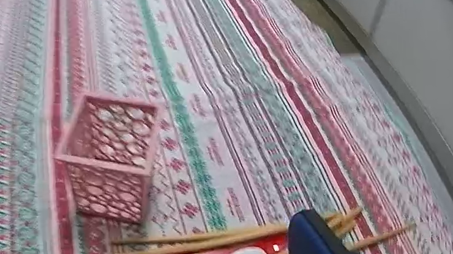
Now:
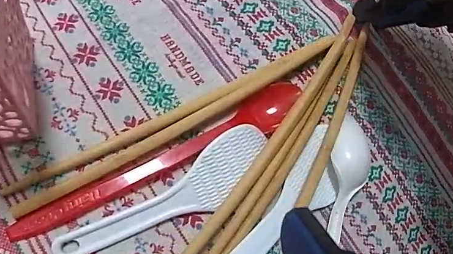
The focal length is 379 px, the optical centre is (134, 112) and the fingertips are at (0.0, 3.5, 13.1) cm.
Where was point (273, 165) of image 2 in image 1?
out of view
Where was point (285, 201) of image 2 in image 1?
out of view
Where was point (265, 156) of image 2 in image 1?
out of view
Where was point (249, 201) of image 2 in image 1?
out of view
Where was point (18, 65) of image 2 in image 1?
[148, 181]
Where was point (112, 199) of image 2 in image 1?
out of view
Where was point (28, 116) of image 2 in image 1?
[142, 210]
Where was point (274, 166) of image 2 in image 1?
out of view
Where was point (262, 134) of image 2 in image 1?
out of view
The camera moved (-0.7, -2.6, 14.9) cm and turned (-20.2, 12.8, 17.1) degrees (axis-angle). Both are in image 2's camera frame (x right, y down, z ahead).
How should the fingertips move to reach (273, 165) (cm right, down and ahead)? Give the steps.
Same point in image 1: out of view, so can't triangulate
Estimated depth ≈ 18.1 cm
Right of the camera ≈ 7.1 cm
Down from the camera ≈ 2.7 cm
From the fingertips = (right, down, depth) - fingertips = (7.1, 2.7, 18.1) - (0.0, 3.5, 13.1) = (7.1, -0.8, 5.0) cm
Is that point where the fingertips would close? no
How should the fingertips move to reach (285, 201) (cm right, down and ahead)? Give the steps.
Same point in image 1: out of view, so can't triangulate
Estimated depth ≈ 17.5 cm
Right of the camera ≈ 7.6 cm
Down from the camera ≈ 4.4 cm
From the fingertips = (right, down, depth) - fingertips = (7.6, 4.4, 17.5) - (0.0, 3.5, 13.1) = (7.6, 0.9, 4.4) cm
Is that point where the fingertips would close? no
